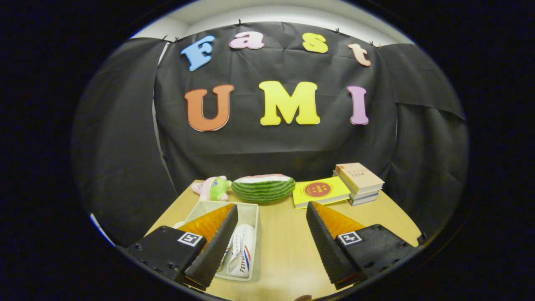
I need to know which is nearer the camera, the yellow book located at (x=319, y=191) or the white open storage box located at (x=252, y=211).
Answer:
the white open storage box
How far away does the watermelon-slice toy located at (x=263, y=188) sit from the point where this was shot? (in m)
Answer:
0.523 metres
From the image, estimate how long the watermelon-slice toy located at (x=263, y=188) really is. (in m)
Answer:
0.276 metres
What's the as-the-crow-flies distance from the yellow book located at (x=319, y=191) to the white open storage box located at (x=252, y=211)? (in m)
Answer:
0.370 metres
